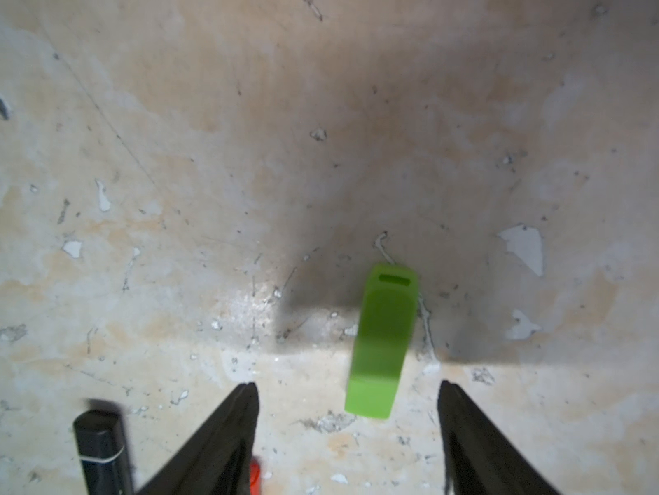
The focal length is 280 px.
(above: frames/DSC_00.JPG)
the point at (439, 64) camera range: 7.9 cm.
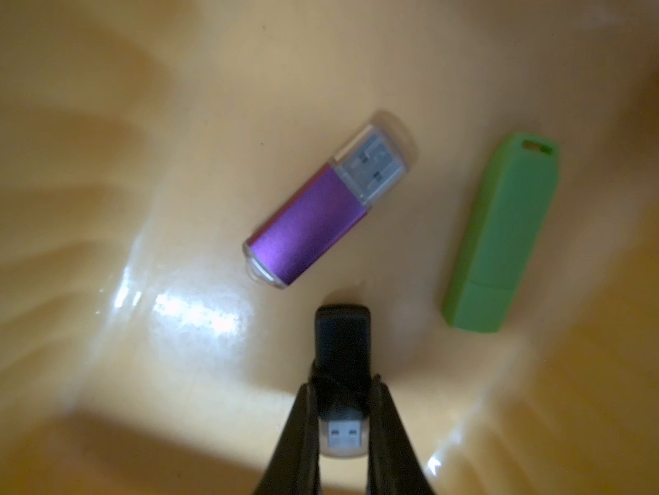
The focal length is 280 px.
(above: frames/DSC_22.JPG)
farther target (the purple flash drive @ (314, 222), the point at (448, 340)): The point at (448, 340).
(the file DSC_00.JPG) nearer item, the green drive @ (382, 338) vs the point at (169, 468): The point at (169, 468).
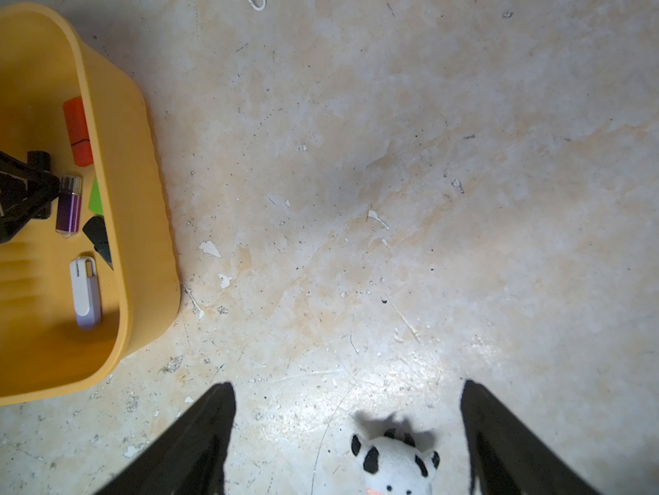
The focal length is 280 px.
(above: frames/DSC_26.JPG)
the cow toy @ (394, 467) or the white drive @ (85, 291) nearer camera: The cow toy.
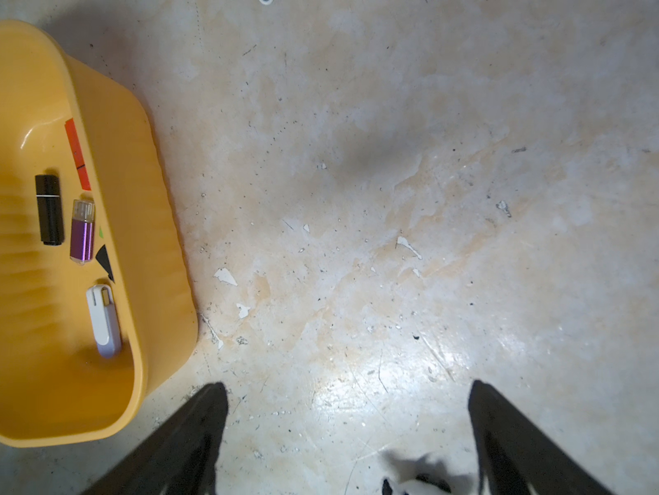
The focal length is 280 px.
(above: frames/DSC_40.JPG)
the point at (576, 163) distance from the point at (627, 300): 8.3 cm.
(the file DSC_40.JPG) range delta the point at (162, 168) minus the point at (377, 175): 3.7 cm.
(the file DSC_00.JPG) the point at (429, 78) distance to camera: 8.0 cm.
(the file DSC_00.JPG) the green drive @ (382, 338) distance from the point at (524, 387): 6.5 cm.
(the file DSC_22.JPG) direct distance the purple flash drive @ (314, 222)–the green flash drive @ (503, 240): 5.5 cm.
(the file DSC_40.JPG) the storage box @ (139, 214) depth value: 18.9 cm.
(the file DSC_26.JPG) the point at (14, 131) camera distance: 25.5 cm.
